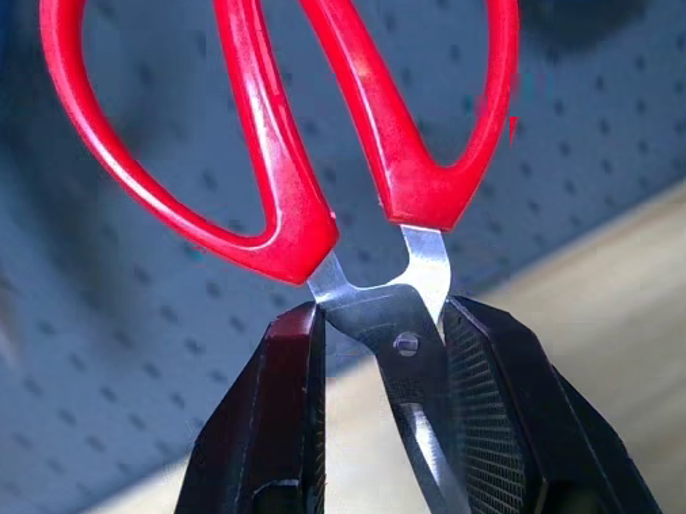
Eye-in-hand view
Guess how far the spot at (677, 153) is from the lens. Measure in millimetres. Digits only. 332
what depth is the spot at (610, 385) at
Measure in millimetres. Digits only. 242
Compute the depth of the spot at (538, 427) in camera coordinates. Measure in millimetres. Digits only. 65
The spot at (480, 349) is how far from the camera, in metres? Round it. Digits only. 0.08
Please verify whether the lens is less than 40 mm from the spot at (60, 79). No
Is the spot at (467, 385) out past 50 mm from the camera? Yes
